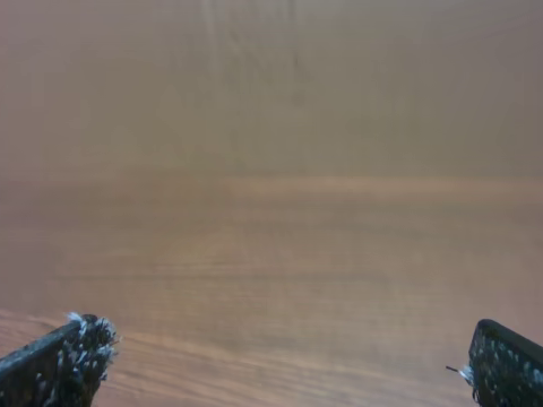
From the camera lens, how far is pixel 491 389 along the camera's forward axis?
0.270ft

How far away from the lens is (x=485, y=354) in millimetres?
85

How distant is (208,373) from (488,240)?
0.332 meters

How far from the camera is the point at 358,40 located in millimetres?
522

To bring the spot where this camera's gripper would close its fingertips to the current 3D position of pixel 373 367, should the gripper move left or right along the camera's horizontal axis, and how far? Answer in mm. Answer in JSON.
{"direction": "right", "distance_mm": 75}

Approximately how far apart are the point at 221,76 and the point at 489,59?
40.2 centimetres

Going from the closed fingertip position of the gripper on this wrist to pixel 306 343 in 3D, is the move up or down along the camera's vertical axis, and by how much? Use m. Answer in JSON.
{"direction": "down", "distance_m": 0.086}

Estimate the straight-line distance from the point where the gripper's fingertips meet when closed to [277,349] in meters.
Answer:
0.235

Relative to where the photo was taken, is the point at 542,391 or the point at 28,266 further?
the point at 28,266

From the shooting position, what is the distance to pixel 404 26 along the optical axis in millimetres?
495

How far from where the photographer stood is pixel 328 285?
377mm

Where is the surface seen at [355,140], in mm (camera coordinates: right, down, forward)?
(137, -102, 588)

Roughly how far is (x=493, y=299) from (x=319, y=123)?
368 mm

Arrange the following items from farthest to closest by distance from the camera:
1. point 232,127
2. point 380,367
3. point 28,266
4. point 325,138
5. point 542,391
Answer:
point 232,127 → point 325,138 → point 28,266 → point 380,367 → point 542,391

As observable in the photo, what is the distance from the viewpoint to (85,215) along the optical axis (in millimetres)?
601

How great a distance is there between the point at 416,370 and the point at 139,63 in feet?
2.047

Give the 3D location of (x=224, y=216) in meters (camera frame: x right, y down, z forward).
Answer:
(-0.067, 0.019, 0.538)

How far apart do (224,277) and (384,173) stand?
32.9cm

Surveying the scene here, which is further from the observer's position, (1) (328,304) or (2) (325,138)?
(2) (325,138)

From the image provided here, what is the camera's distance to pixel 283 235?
0.473 metres

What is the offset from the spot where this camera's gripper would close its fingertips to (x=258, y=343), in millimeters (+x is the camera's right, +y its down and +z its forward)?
(-17, 88, 228)

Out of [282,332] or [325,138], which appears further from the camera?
[325,138]

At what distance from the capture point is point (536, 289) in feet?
1.082

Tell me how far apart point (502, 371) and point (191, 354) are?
28.8cm

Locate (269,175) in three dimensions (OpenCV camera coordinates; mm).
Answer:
(-2, -49, 652)

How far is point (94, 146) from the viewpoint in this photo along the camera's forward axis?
2.492 ft

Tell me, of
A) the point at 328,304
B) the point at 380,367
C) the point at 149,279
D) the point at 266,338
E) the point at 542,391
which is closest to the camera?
the point at 542,391
